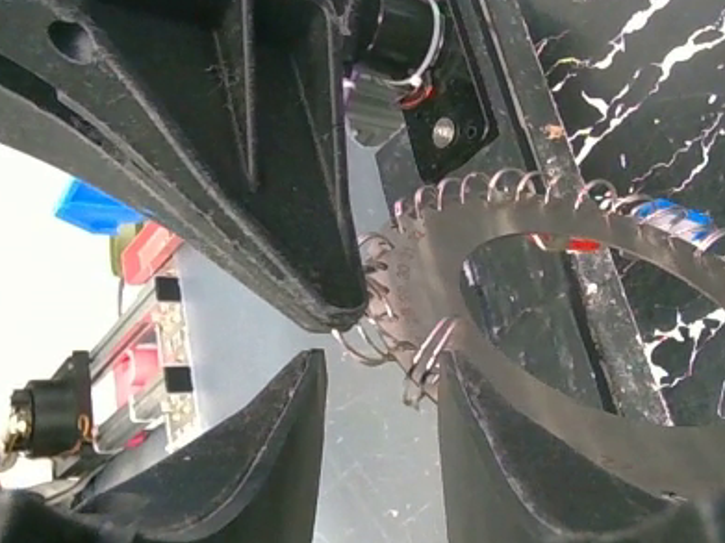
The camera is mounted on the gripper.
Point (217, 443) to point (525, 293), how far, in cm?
about 35.7 centimeters

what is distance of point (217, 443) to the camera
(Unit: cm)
about 9.4 centimeters

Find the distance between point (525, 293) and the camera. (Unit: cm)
about 43.2 centimeters

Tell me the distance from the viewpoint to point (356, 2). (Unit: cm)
about 44.1 centimeters

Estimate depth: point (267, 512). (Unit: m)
about 0.081 meters

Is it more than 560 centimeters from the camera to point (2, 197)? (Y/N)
N

